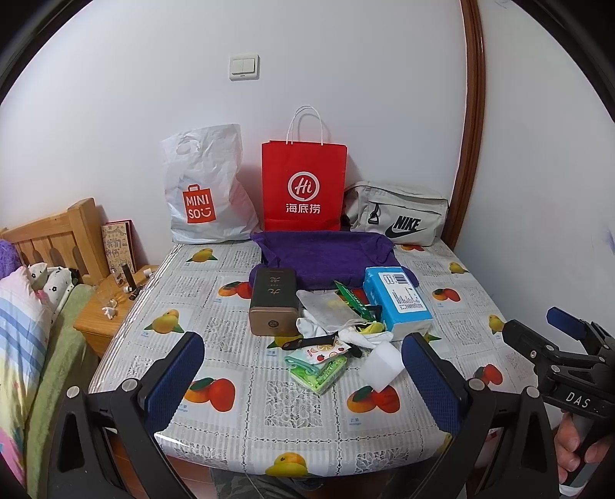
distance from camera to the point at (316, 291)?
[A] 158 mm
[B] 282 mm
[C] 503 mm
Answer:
C
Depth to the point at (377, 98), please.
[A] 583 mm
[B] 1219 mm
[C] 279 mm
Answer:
A
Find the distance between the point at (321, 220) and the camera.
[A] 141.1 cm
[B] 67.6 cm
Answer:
B
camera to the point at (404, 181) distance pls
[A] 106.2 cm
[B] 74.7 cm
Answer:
B
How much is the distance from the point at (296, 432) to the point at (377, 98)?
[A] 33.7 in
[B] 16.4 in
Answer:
A
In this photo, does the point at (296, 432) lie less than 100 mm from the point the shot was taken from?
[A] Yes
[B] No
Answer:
B
